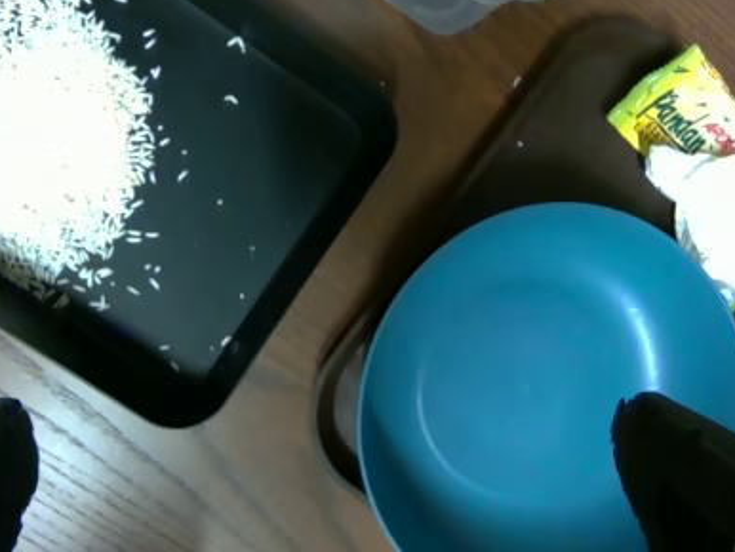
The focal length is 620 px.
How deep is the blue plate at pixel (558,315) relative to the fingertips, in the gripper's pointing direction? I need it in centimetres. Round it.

21 cm

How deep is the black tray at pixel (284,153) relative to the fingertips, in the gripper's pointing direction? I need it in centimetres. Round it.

23 cm

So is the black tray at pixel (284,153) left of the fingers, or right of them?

left

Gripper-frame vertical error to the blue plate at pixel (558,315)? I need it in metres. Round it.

down 0.13 m

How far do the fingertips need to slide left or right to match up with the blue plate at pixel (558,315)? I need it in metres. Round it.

right 0.13 m

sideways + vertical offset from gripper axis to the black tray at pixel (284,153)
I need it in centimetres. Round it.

left 2 cm and down 4 cm

